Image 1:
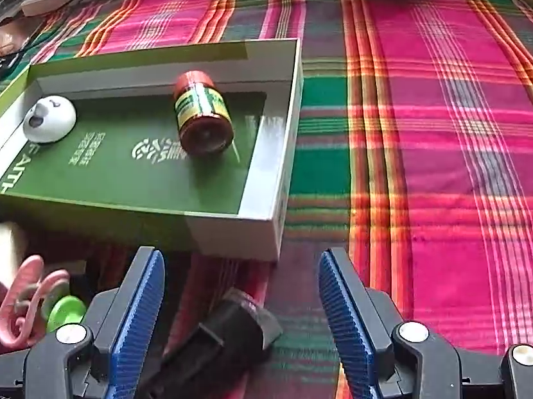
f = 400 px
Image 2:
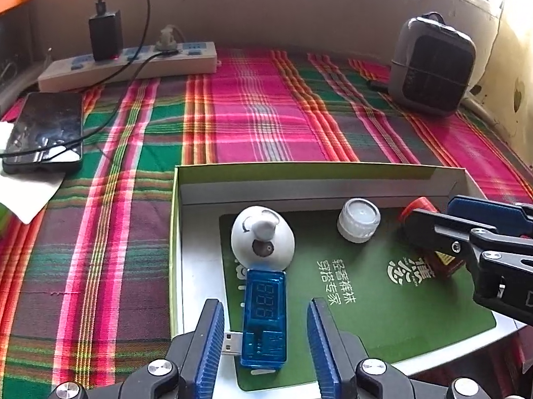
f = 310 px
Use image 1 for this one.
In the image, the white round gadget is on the left.
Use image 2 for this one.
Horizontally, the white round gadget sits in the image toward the right.
